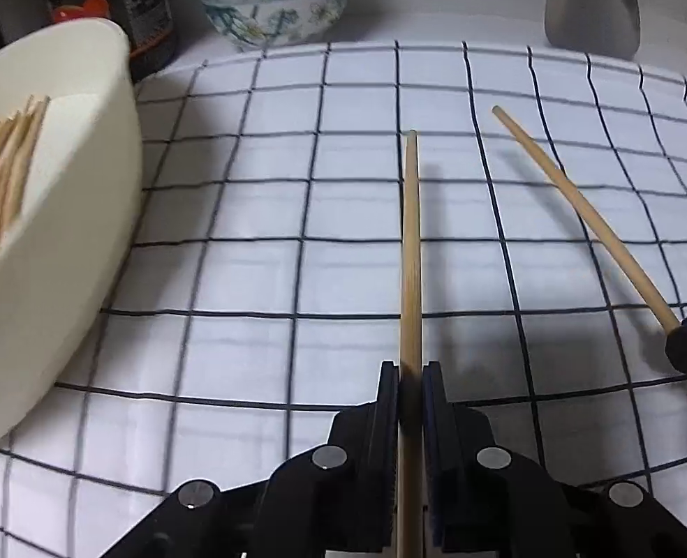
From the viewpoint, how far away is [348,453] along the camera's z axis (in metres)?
0.080

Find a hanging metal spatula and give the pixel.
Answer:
(592, 3)

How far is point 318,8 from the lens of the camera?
25.2 cm

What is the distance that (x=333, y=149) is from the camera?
0.751 ft

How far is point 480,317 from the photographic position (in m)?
0.171

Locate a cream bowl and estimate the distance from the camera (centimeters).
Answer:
[82, 192], 13.7 centimeters

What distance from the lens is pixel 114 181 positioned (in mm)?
163

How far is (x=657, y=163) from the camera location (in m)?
0.218

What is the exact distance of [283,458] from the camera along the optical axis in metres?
0.146

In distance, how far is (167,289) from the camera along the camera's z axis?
0.613 feet

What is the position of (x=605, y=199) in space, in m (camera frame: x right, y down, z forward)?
(0.144, -0.044, 0.202)

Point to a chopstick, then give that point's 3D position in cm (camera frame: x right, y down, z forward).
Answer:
(410, 247), at (2.5, -1.1, 15.7)

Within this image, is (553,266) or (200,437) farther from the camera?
(553,266)

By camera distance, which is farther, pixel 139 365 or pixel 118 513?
pixel 139 365

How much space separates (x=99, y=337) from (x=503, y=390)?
0.177m

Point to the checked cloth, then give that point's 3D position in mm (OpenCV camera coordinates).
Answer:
(271, 289), at (-31, 5, 184)

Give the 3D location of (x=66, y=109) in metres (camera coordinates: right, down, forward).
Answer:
(-0.203, -0.116, 0.243)

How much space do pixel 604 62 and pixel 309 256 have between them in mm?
256

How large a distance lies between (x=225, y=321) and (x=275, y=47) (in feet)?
0.675

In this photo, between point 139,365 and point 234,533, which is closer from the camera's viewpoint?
point 234,533

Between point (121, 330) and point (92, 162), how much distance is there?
0.076 meters
